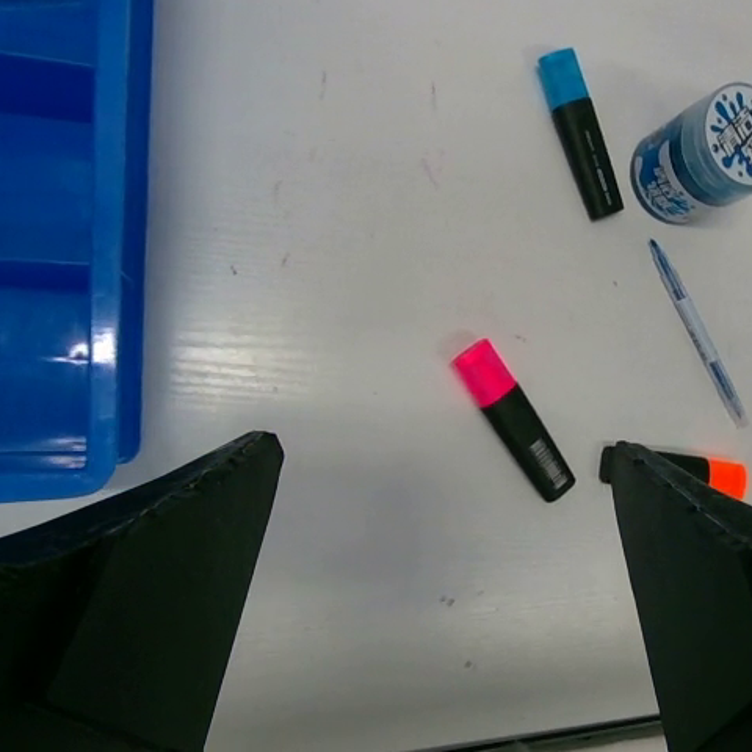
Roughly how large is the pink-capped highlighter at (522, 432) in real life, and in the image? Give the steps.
Real size ≈ 10.4 cm
Edges: (468, 349), (563, 493)
Size in the image = sqrt((563 - 468)^2 + (493 - 349)^2) = 173 px
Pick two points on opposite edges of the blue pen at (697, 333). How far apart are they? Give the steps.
Real size ≈ 14.5 cm
Edges: (651, 240), (744, 425)
Size in the image = sqrt((744 - 651)^2 + (425 - 240)^2) = 207 px
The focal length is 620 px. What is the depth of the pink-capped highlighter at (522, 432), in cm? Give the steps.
Depth = focal length * real size / size in the image = 620 * 10.4 / 173 = 37.3 cm
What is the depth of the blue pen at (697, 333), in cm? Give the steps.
Depth = focal length * real size / size in the image = 620 * 14.5 / 207 = 43.4 cm
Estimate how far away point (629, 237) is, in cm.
40.5
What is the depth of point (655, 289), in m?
0.411
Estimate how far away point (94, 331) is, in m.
0.227
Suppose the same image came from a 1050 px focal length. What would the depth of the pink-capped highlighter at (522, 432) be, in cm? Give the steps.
Depth = focal length * real size / size in the image = 1050 * 10.4 / 173 = 63.1 cm
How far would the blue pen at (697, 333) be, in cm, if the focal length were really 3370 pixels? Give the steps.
Depth = focal length * real size / size in the image = 3370 * 14.5 / 207 = 236.1 cm
